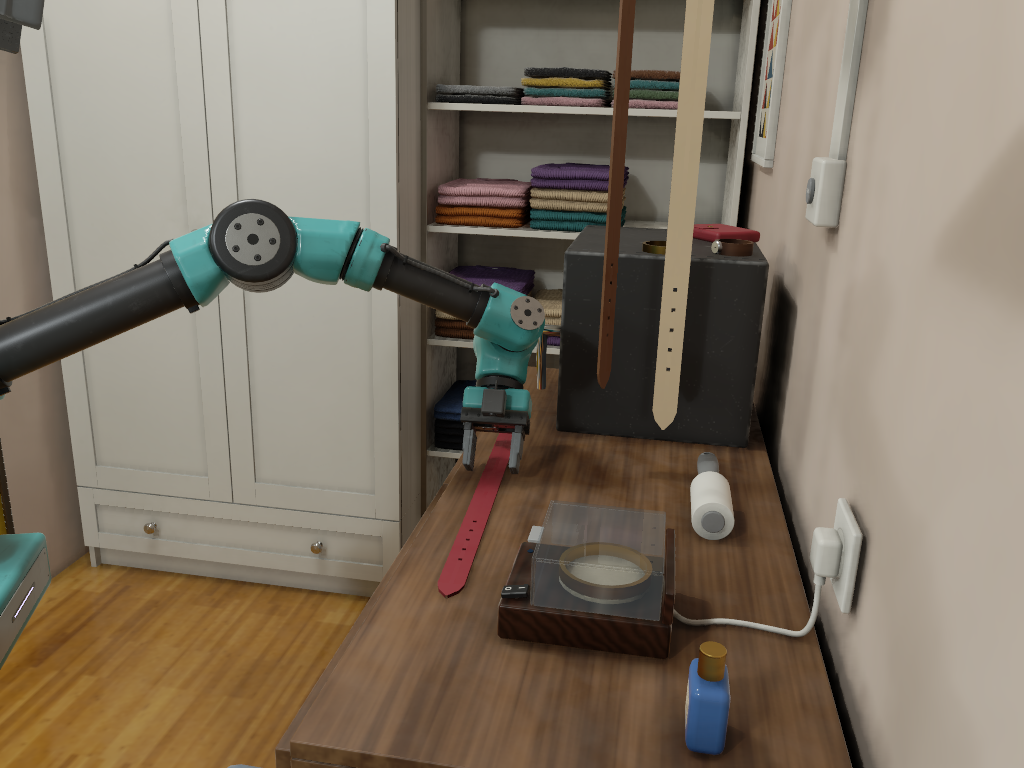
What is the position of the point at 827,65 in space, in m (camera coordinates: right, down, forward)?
(0.449, -0.453, 1.242)

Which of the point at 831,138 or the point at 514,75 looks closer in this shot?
the point at 831,138

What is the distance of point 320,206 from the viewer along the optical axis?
2.22 metres

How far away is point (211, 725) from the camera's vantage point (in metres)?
2.03

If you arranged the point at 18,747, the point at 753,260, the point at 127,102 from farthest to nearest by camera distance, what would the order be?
1. the point at 127,102
2. the point at 18,747
3. the point at 753,260

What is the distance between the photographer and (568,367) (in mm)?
1407

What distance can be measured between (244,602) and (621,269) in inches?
67.76

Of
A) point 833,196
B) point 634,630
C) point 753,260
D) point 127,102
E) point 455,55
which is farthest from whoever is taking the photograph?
point 455,55

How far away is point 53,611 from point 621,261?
201.7 cm

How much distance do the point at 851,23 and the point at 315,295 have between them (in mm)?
1578

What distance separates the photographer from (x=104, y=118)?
2.26 meters

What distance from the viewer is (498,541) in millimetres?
1071

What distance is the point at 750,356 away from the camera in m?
1.35

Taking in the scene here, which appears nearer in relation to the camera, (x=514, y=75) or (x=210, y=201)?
(x=210, y=201)

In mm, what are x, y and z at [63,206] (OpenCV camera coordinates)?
(-1204, -476, 2343)

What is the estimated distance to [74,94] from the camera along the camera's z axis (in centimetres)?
225.5

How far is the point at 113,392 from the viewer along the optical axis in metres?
2.49

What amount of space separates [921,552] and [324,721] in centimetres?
50.3

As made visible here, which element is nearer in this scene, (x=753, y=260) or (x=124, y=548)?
(x=753, y=260)

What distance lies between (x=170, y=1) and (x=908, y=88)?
192.3 cm

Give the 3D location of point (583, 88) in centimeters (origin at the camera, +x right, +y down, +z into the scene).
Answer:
(19.1, -78.9, 233.3)

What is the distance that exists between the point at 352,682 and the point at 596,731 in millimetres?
226

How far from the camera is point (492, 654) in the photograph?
0.85 meters
